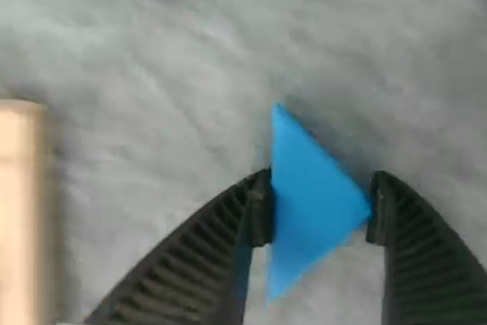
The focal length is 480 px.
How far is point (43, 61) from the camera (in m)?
0.118
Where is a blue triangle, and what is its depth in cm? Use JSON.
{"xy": [320, 203], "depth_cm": 11.6}
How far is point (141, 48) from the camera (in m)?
0.119
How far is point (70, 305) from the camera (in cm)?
13.3
